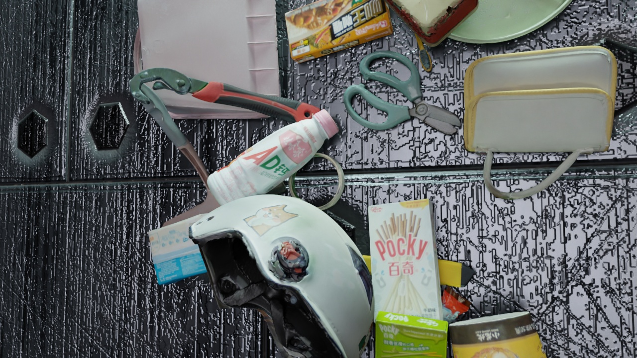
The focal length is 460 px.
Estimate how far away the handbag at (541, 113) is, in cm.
54.9
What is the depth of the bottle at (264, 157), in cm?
65.4
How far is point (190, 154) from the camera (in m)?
0.689
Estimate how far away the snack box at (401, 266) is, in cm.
59.5
